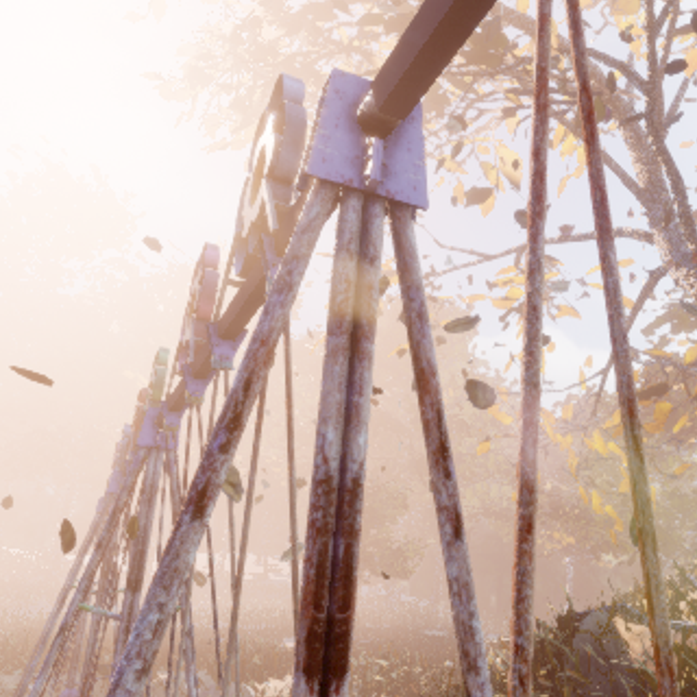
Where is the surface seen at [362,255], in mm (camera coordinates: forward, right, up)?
(2241, 59, 296)

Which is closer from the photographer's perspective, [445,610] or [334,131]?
[334,131]

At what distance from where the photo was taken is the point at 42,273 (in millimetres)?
75125

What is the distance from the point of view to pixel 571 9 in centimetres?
134

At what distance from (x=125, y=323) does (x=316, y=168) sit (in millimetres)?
72280

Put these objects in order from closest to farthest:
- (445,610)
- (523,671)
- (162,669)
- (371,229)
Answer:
(523,671) → (371,229) → (162,669) → (445,610)

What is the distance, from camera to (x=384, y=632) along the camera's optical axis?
44.8m

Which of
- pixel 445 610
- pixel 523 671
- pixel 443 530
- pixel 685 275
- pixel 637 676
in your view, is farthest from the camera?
pixel 445 610

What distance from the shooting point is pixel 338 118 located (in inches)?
90.7

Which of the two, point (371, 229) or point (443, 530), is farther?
point (371, 229)

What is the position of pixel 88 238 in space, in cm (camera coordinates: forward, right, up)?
(7772, -2687, 1162)

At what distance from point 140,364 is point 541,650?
204ft

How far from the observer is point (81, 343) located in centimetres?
7191

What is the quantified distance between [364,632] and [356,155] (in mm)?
42914

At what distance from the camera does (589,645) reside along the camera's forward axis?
10.4 m

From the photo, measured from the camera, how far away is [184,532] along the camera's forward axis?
1833 mm

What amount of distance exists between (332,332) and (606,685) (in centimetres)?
1026

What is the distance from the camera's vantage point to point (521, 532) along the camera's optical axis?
94 centimetres

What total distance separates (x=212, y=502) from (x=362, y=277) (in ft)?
2.67

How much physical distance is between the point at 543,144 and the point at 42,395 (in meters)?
72.4

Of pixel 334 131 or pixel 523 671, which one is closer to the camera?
pixel 523 671

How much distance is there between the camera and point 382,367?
194 feet

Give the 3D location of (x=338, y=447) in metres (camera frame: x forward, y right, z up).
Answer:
(2.03, -0.02, -0.29)
